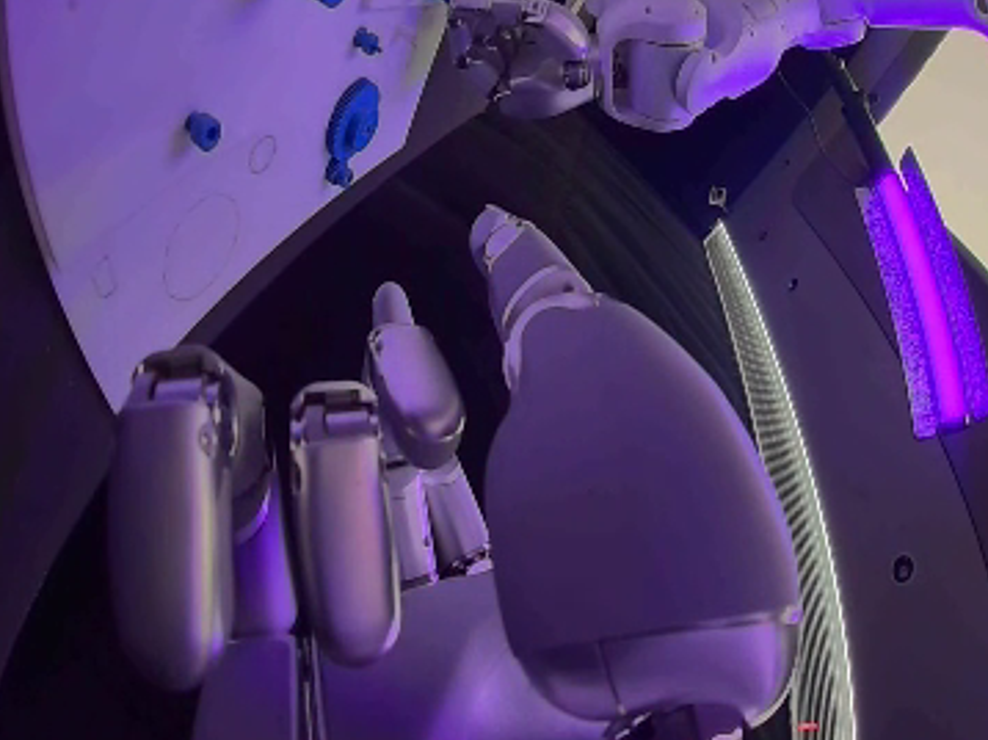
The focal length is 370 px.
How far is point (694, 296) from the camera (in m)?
2.200
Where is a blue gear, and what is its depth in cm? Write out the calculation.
Location: (357, 114)
Edge pixels: (327, 177), (372, 83)
Span in the image = √((372 - 327)² + (177 - 83)²) = 104 px
True span ≈ 7.6 cm
Depth = focal length × true span / span in the image = 370 × 7.6 / 104 = 27.0 cm
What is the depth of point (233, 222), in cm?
20.5
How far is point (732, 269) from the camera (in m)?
2.634
